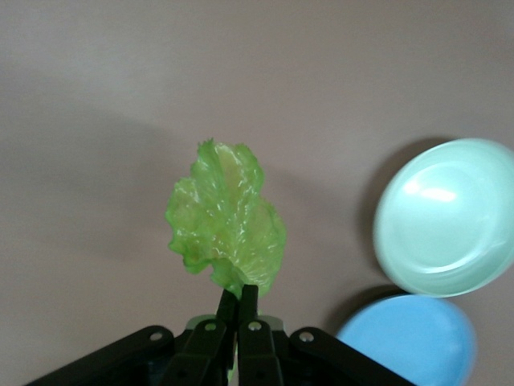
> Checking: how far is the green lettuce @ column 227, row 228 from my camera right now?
170 mm.
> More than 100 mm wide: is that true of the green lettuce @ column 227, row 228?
No.
